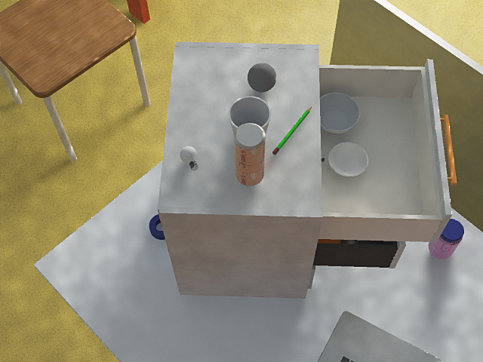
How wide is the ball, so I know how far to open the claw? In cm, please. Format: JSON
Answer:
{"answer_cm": 5}
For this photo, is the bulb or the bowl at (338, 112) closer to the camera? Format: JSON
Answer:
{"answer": "bulb"}
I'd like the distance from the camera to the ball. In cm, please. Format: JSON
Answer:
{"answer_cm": 132}
